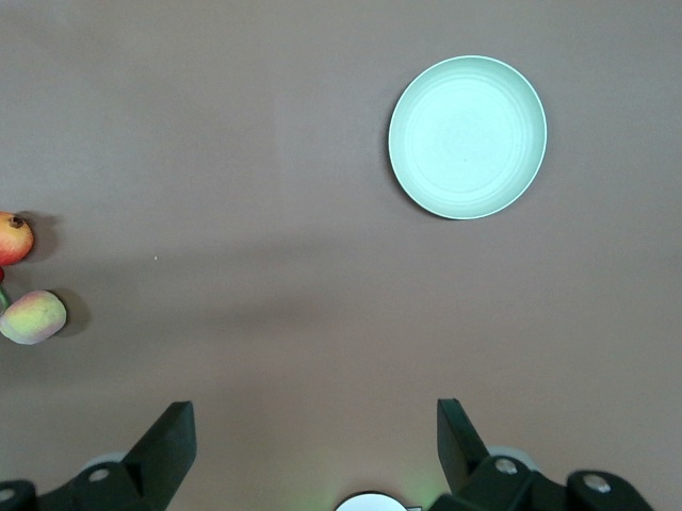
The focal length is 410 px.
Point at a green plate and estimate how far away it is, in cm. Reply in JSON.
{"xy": [467, 132], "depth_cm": 60.0}
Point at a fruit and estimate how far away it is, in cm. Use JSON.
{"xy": [15, 231], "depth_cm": 60.8}
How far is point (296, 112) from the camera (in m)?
0.60
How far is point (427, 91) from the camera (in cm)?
58.8
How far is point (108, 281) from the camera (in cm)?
64.9
